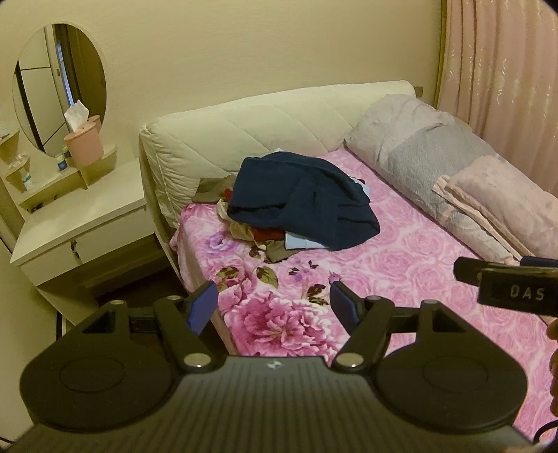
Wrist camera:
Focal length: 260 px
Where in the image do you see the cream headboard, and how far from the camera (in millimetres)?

(x=265, y=128), 953 mm

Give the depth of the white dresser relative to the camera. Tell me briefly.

Around 666 mm.

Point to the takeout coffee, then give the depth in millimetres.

This image doesn't seem to have a takeout coffee in it.

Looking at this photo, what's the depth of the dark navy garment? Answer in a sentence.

It's roughly 715 mm from the lens.

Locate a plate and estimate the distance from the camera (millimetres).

I don't see any plate in this image.

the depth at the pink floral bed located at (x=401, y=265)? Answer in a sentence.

It's 648 mm away.

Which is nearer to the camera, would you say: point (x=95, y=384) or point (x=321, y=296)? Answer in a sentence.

The nearer one is point (x=95, y=384).

